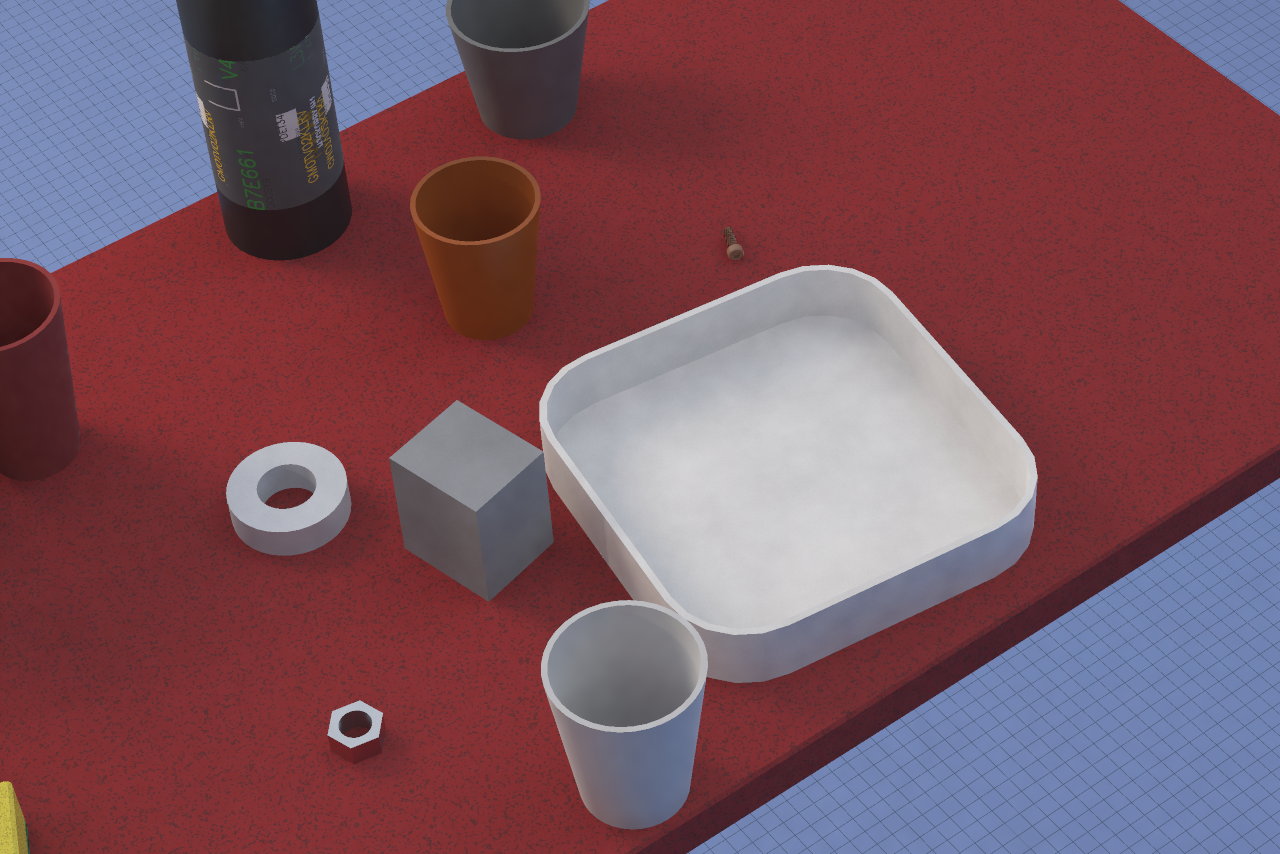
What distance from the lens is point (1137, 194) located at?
1650 millimetres

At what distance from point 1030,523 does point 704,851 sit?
1067 millimetres

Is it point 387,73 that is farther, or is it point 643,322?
point 387,73

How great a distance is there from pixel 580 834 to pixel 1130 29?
67.9 cm

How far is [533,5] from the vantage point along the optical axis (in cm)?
171.8

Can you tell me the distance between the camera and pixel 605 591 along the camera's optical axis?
1465 mm

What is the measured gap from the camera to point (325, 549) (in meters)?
1.495

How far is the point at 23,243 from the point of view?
3.048 metres

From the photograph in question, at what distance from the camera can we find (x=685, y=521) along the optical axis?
149.1cm

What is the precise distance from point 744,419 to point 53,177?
5.746 ft

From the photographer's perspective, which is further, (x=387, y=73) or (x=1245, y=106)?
(x=387, y=73)

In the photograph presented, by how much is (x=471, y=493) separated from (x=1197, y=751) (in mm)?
1262

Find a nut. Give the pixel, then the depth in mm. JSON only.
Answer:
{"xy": [354, 720], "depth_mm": 1409}

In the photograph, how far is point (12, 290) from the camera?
151.1 centimetres

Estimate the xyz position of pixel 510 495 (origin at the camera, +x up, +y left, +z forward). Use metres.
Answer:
(-0.035, 0.066, 1.432)

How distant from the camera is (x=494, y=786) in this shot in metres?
1.384

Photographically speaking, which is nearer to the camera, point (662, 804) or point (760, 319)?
point (662, 804)

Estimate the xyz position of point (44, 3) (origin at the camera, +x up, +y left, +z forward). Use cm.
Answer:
(50.1, 70.4, 333.2)
